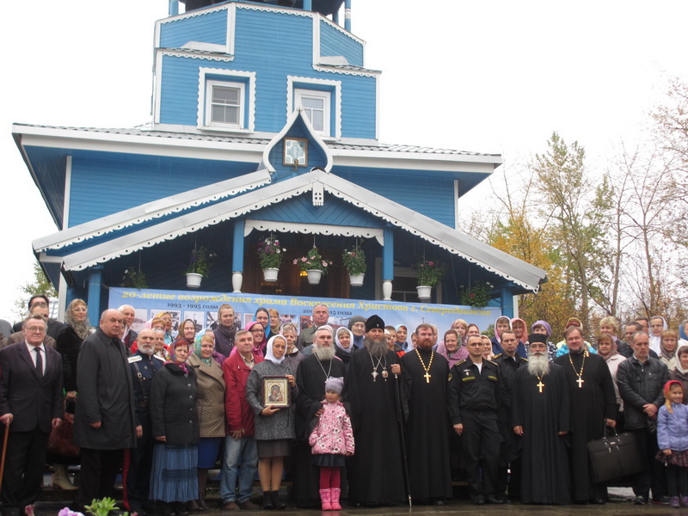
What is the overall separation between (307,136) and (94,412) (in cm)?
1010

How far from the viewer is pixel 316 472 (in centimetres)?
865

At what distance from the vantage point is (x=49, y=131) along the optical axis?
671 inches

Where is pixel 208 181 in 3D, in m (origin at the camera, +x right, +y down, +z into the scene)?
(-3.26, -1.83, 18.66)

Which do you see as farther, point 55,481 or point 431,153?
point 431,153

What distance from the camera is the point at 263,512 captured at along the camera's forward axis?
8.29 m

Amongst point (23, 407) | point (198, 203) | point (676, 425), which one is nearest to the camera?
point (23, 407)

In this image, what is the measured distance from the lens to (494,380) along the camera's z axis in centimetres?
952

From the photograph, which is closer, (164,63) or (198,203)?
(198,203)

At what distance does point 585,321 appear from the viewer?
31125 millimetres

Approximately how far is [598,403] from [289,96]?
1349 cm

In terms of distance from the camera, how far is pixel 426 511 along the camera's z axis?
8.41 m

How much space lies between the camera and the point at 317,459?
8.47 metres

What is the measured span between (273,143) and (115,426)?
9515 millimetres

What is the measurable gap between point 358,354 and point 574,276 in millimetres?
25278

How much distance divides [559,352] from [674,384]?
188 cm

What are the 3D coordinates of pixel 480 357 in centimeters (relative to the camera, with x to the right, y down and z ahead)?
(168, 122, 954)

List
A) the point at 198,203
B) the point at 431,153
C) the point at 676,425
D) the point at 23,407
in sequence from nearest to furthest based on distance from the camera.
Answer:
the point at 23,407 → the point at 676,425 → the point at 198,203 → the point at 431,153

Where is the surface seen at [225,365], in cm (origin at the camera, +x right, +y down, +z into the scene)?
(-136, 123, 889)

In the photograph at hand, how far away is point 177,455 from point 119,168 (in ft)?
37.1

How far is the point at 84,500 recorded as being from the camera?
7.77 meters

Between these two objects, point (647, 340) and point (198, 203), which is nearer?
point (647, 340)

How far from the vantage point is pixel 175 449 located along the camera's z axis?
27.0 feet
